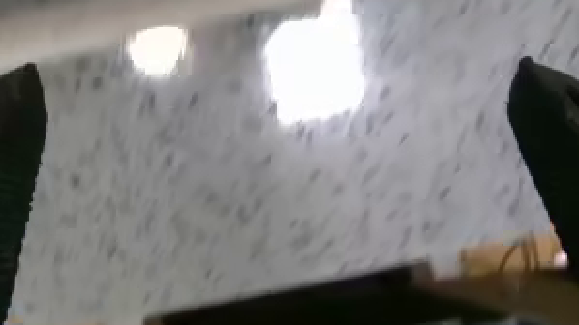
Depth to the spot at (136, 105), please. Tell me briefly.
Depth: 17.9 centimeters.

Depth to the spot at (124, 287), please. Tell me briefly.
21.1 centimeters.

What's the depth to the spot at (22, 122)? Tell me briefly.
Roughly 10.1 centimeters.

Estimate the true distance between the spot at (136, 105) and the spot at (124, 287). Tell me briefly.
They're about 6.8 centimeters apart.

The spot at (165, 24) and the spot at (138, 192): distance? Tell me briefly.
7.3 centimeters

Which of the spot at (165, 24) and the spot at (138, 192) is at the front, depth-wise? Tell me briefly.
The spot at (165, 24) sits closer.

